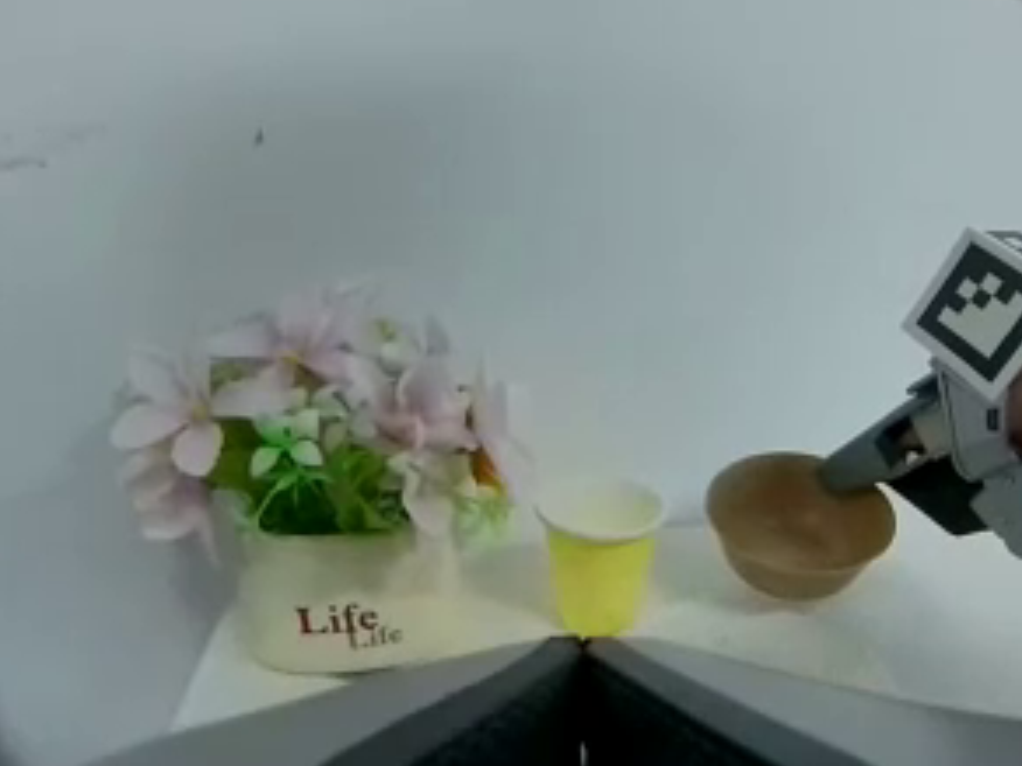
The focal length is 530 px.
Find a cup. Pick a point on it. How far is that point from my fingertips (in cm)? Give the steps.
Where the fingertips would meet: pixel (614, 628), depth ≈ 11.0 cm
Cup: pixel (589, 568), depth ≈ 27.4 cm
Ahead = object depth - fingertip depth = 27.4 - 11.0 = 16.4 cm
Right of the fingertips ≈ -0.2 cm
Down from the fingertips ≈ 4.4 cm
Straight-line distance = sqrt(ahead^2 + right^2 + down^2) = sqrt(16.4^2 + (-0.2)^2 + 4.4^2) = 17.0 cm
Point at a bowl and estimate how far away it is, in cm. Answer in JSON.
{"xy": [792, 512], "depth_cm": 30.5}
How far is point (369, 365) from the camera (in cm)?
22.5
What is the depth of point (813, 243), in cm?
40.6
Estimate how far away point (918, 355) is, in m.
0.468
